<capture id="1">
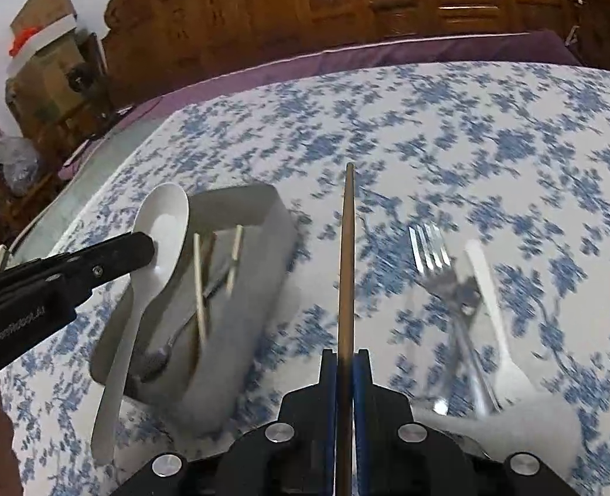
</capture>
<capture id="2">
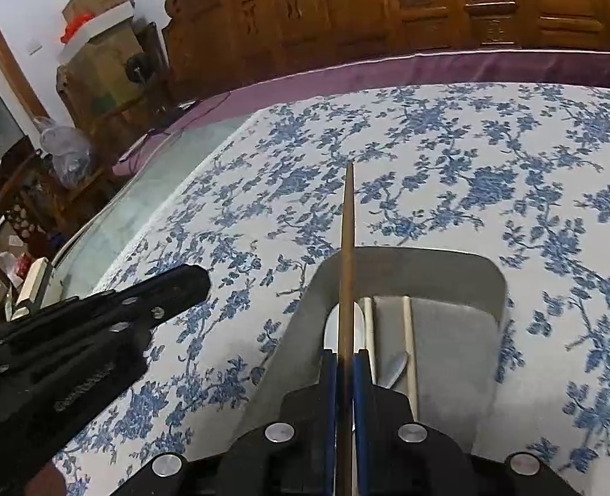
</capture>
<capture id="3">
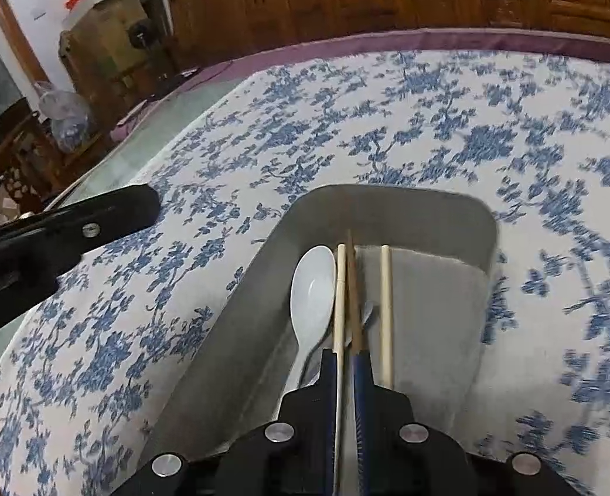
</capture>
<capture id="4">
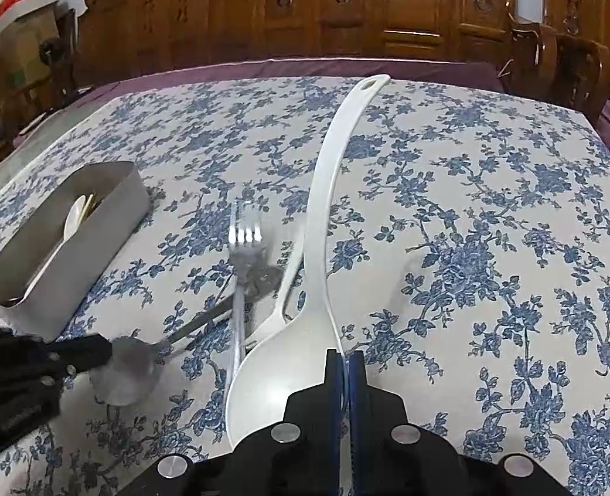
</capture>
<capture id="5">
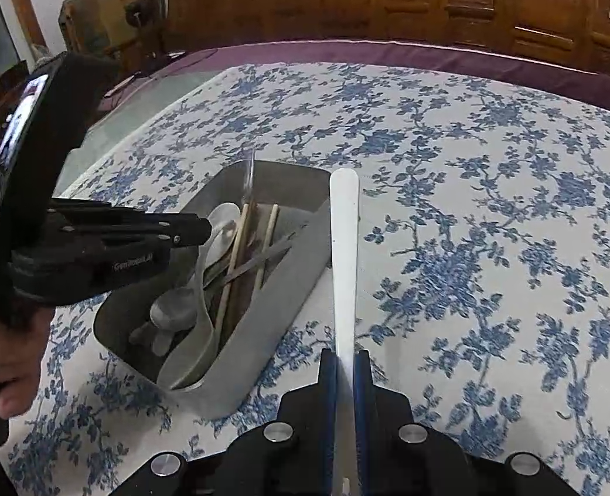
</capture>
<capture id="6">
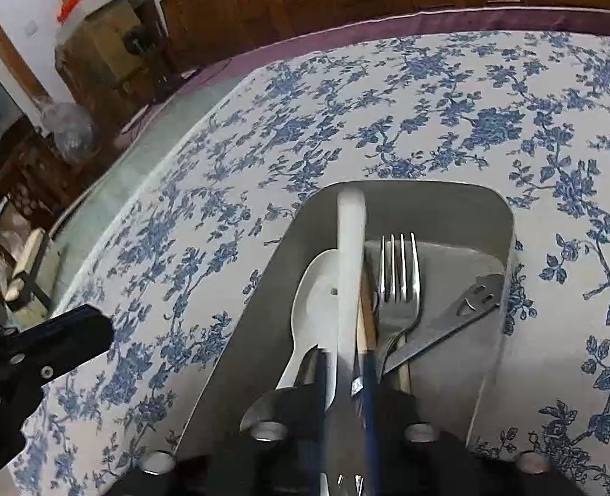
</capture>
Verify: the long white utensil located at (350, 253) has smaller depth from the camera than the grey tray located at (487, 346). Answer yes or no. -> yes
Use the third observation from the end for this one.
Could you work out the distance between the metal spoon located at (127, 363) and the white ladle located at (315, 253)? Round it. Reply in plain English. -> roughly 0.18 m
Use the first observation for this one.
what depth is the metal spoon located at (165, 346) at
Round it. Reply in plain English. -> I'd say 0.30 m.
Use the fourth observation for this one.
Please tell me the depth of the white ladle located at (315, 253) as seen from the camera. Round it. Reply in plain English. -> Roughly 0.13 m.
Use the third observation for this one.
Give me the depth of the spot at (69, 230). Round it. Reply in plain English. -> About 0.11 m.
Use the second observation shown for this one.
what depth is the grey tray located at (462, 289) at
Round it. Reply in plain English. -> Close to 0.22 m.
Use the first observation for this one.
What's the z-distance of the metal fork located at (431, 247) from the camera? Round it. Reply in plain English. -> It's 0.28 m away.
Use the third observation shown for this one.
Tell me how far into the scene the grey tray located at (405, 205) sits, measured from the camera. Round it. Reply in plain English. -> Around 0.20 m.
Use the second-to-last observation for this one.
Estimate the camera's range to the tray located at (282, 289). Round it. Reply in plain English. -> Around 0.24 m.
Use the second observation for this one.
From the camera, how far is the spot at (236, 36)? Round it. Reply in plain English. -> Approximately 1.37 m.
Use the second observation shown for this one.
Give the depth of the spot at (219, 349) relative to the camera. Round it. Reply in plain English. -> Close to 0.30 m.
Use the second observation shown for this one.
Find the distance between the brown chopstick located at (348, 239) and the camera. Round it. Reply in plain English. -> Close to 0.15 m.
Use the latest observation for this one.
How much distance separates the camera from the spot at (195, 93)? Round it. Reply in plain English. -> Estimated at 0.78 m.
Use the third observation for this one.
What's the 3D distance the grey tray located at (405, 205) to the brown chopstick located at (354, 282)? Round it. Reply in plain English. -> approx 0.05 m
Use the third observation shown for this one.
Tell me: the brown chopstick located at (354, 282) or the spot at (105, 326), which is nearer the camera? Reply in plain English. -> Looks like the brown chopstick located at (354, 282).
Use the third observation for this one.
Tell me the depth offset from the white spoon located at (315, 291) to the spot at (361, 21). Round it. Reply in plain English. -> 0.86 m farther.
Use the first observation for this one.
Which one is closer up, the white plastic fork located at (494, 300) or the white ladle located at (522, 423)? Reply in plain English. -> The nearer one is the white ladle.
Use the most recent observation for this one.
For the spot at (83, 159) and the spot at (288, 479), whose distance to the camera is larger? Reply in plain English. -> The spot at (83, 159) is the farther one.
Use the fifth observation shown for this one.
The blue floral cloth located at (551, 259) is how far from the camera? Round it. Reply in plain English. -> The depth is 0.25 m.
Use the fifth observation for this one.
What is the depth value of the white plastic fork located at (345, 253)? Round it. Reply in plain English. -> About 0.14 m.
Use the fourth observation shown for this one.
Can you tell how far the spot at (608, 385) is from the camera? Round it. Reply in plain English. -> The spot at (608, 385) sits about 0.17 m away.
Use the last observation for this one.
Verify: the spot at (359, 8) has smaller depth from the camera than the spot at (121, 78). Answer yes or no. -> yes
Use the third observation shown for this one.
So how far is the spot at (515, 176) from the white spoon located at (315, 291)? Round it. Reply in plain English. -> Best guess: 0.18 m.
